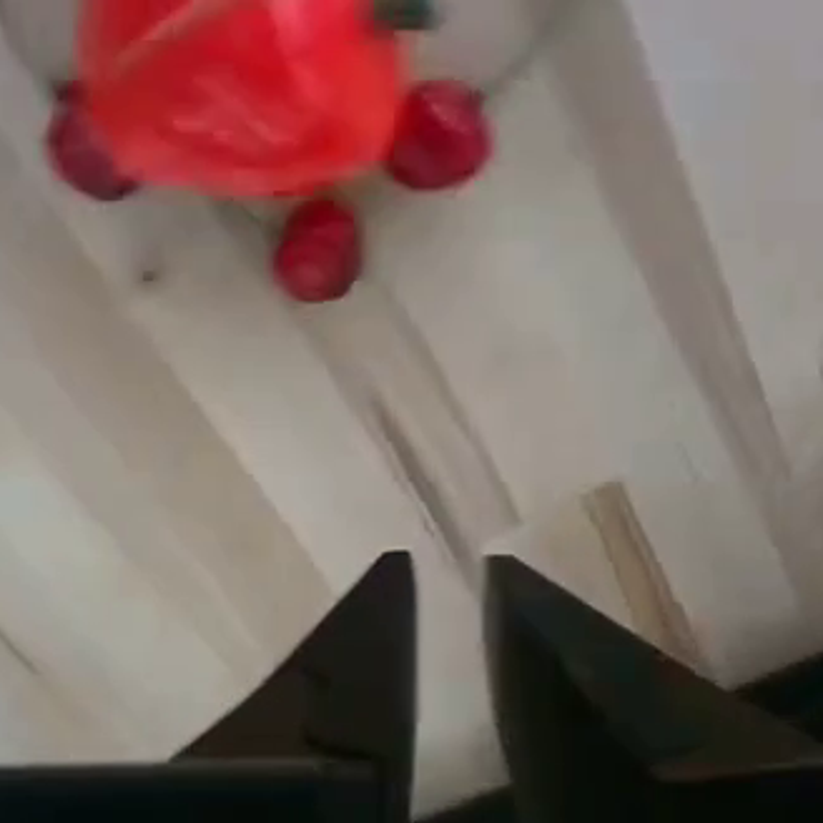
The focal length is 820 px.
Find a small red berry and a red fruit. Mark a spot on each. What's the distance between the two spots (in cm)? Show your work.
Small red berry: pixel (79, 159), depth: about 16.9 cm
Red fruit: pixel (440, 146), depth: about 16.8 cm
Gap across the image: about 7.5 cm
Depth gap = 16.9 - 16.8 = 0.1 cm
Straight-line distance = sqrt(gap across the image^2 + depth gap^2) = sqrt(7.5^2 + 0.1^2) = 7.5 cm
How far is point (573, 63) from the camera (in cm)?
17.9
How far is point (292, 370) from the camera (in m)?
0.209
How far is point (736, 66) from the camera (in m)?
0.181
